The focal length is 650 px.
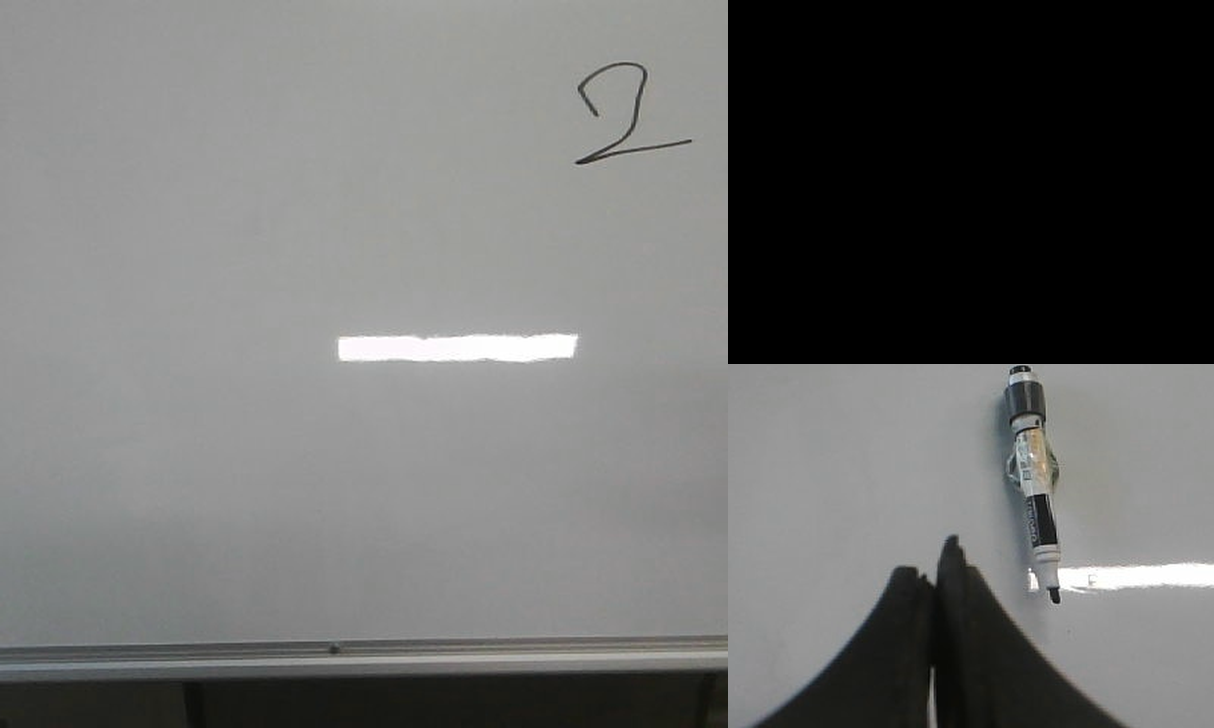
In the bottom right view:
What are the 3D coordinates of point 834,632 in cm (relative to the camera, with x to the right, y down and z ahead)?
(-7.8, 4.9, 38.0)

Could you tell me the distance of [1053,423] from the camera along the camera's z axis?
15.51 inches

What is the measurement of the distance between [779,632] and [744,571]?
42mm

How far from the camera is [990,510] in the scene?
1.272 feet

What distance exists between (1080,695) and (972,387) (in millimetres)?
335

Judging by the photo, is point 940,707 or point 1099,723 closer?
point 1099,723

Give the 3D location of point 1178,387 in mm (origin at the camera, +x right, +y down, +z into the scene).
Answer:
(125, -96, 395)

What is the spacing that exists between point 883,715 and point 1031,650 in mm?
29

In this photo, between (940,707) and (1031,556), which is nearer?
(940,707)

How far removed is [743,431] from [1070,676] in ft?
0.793

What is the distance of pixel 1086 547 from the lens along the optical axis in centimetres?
38.4

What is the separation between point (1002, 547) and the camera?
385mm

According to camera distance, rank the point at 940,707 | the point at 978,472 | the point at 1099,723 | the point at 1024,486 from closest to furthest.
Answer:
the point at 1099,723 → the point at 940,707 → the point at 1024,486 → the point at 978,472

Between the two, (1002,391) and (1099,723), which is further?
(1002,391)

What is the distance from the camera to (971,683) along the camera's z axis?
86mm

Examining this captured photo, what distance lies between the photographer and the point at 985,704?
80 mm

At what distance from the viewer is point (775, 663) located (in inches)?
14.89

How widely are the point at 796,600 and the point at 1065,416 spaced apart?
19.3cm

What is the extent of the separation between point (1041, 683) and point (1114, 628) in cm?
30.2

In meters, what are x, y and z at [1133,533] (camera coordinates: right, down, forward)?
(0.093, -0.008, 0.384)

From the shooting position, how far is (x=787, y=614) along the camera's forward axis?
38.1 cm

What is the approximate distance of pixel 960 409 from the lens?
1.298 ft

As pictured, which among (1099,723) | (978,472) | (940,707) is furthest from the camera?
(978,472)
